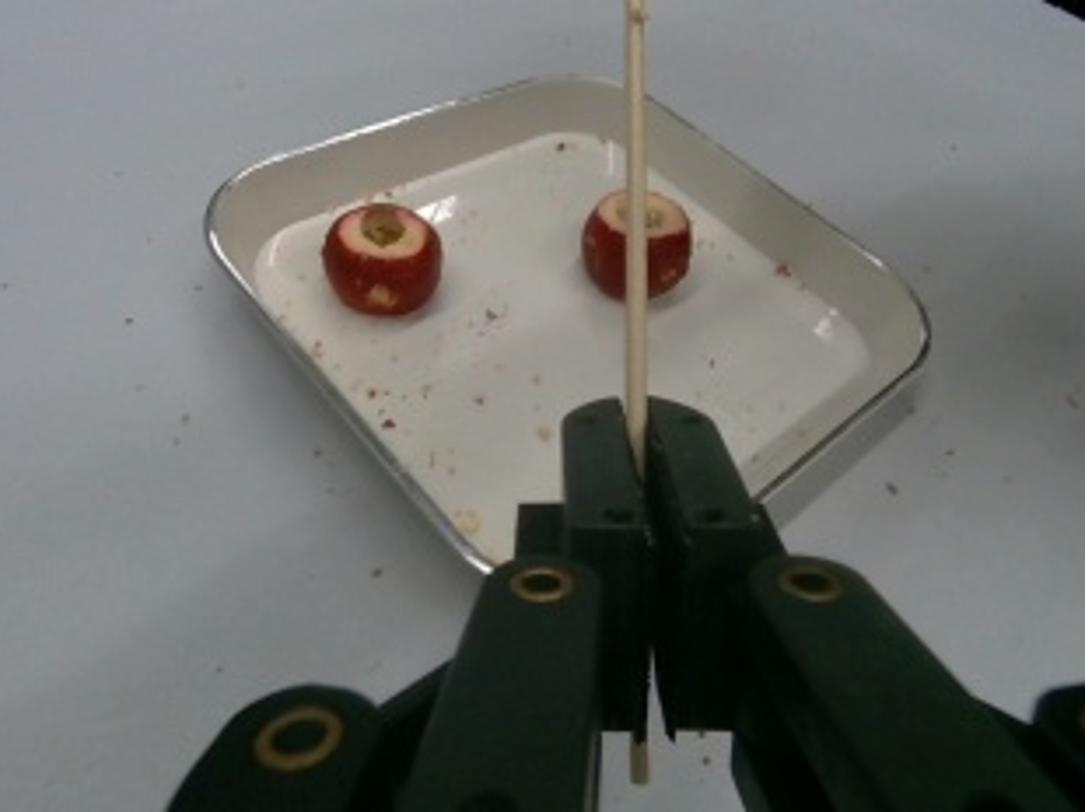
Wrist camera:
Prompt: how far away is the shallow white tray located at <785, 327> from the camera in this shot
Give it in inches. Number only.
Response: 8.5

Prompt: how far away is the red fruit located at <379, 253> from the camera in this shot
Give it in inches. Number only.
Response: 7.2

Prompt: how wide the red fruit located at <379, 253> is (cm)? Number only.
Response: 2.8

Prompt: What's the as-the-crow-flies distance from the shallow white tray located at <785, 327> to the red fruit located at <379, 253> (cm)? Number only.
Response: 11.4

